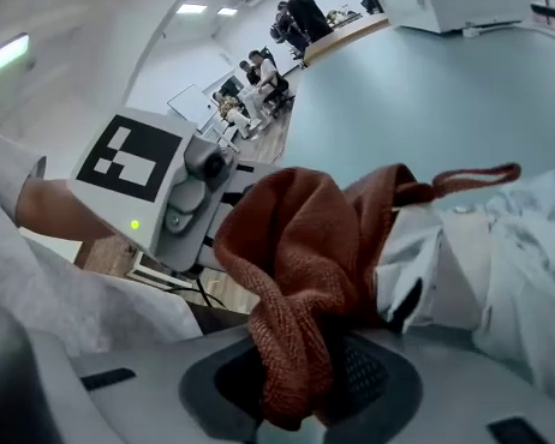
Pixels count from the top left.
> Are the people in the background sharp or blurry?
Somewhat blurry
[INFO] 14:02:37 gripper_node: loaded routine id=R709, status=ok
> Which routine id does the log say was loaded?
R709
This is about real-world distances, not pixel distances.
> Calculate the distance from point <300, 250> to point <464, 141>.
About 0.193 m.
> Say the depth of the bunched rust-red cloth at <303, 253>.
About 0.094 m.
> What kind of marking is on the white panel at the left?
A black and white square marker
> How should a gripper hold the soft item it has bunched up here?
Gently but firmly, without snagging it
